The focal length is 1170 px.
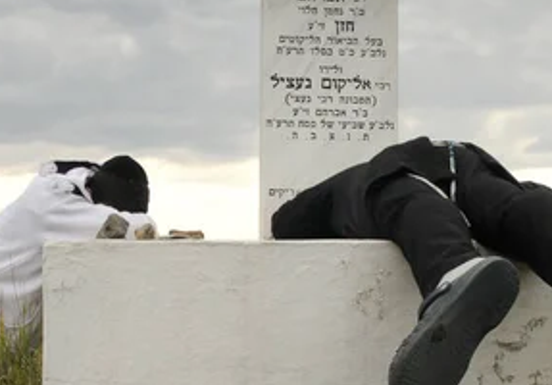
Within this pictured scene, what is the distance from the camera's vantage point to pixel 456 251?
3.48m

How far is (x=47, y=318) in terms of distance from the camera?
3.83 meters

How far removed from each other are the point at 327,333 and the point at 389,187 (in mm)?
524

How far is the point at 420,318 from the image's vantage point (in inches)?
131

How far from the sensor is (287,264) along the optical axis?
153 inches

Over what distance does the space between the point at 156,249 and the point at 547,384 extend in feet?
4.66

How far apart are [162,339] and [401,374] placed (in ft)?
3.08

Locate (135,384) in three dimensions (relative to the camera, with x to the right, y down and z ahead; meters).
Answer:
(-0.46, 0.63, 3.82)

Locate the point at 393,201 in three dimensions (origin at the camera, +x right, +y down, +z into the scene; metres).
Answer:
(0.38, 0.03, 3.83)

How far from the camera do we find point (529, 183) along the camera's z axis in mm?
4016

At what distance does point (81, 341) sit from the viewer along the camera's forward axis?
12.5ft

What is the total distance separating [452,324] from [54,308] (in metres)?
1.35

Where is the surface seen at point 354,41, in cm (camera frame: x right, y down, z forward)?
(45, -85, 666)

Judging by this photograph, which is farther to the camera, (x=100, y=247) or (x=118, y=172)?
(x=118, y=172)

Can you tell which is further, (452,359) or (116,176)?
(116,176)

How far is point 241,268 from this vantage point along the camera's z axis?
12.7ft

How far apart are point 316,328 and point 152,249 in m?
0.60

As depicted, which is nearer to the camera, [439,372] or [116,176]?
[439,372]

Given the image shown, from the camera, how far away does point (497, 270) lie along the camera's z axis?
3.20m

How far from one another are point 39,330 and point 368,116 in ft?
9.00

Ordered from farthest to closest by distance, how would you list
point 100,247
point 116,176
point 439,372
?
point 116,176 > point 100,247 > point 439,372

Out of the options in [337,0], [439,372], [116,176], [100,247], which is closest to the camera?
[439,372]

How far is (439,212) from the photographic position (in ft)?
11.9
